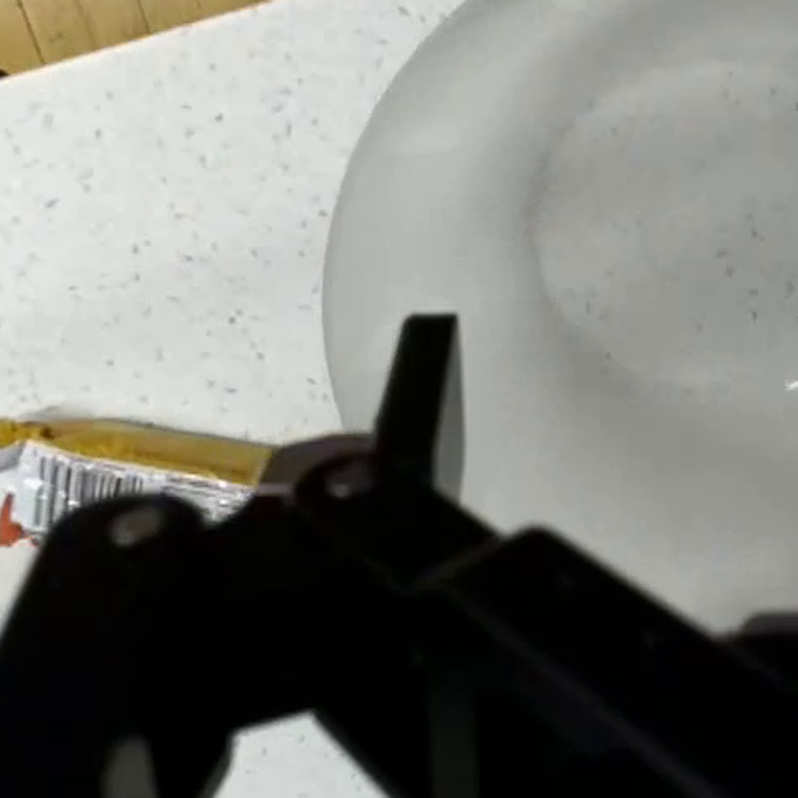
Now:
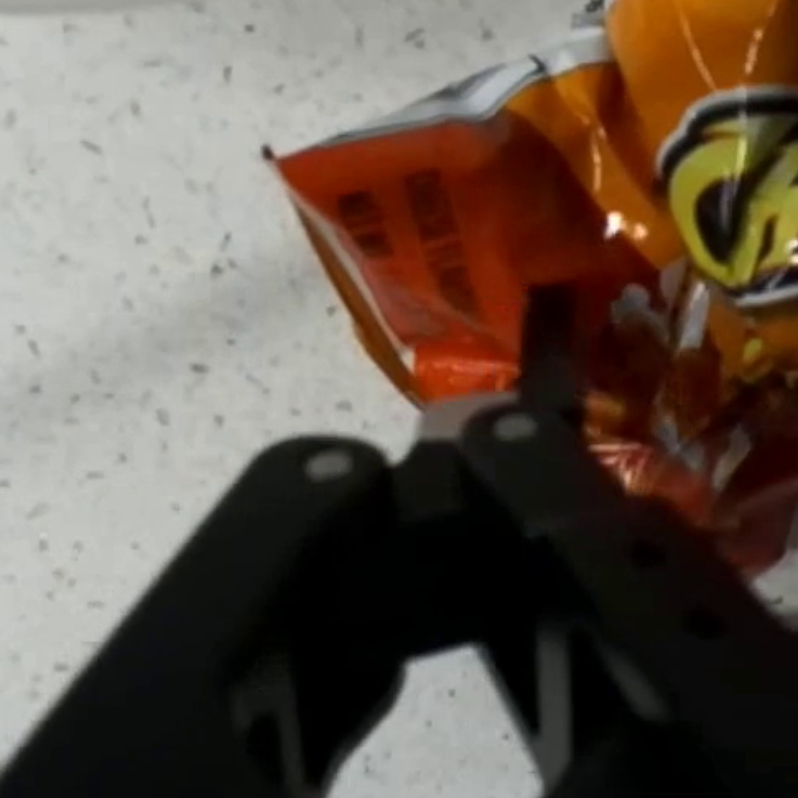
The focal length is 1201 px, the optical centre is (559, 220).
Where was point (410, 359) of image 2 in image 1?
hidden
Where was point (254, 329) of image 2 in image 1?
hidden
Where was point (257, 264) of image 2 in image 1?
hidden
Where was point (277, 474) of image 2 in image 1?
on the gripper
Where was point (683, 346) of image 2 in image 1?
out of view
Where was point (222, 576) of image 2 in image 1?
on the gripper
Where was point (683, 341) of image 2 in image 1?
out of view
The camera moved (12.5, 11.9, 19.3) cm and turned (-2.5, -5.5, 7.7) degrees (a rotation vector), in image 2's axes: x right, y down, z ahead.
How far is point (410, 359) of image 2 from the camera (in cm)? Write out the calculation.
Match in image 1: hidden, so can't triangulate
Estimated depth ≈ 19.1 cm
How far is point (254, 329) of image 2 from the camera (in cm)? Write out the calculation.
Match in image 1: hidden, so can't triangulate
Estimated depth ≈ 22.1 cm
